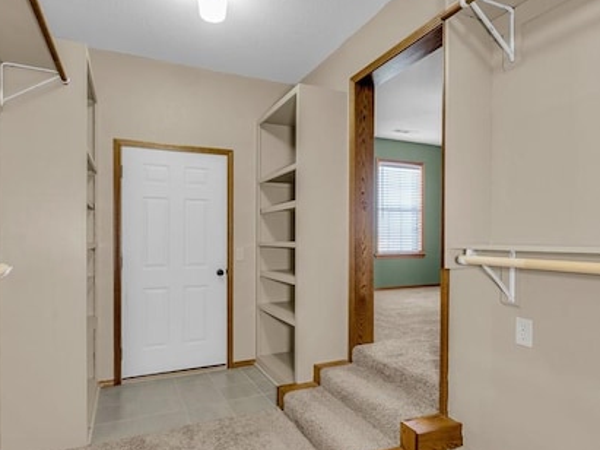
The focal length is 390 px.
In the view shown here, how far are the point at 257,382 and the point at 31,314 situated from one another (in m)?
1.82

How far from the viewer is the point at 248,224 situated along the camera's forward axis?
151 inches

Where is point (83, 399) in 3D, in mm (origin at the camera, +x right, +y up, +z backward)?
(-1265, -1027, -2268)

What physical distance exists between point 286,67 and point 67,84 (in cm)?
195

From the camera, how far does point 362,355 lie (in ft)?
9.21

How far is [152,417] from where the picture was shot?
2.68 meters

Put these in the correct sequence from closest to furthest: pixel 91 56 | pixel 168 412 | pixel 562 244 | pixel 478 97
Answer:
pixel 562 244
pixel 478 97
pixel 168 412
pixel 91 56

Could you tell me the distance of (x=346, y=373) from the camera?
271cm

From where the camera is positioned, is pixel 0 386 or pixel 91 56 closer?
pixel 0 386

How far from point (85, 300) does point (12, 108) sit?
1.12m

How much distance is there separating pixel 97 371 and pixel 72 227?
5.14ft

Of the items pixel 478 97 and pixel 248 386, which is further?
pixel 248 386

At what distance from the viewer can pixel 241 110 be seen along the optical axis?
3.85 metres

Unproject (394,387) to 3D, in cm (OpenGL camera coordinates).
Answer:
(60, -104, -243)

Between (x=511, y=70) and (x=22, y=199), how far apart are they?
261 cm

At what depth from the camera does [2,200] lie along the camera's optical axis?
216 centimetres

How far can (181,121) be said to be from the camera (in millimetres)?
3620

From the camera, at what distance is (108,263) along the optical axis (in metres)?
3.30

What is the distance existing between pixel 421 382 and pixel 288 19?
2610 mm

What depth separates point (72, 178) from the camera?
228cm

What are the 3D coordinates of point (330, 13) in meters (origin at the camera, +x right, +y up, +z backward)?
(0.22, 1.48, -2.82)

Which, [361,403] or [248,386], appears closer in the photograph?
[361,403]

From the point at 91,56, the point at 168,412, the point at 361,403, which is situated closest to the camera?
the point at 361,403
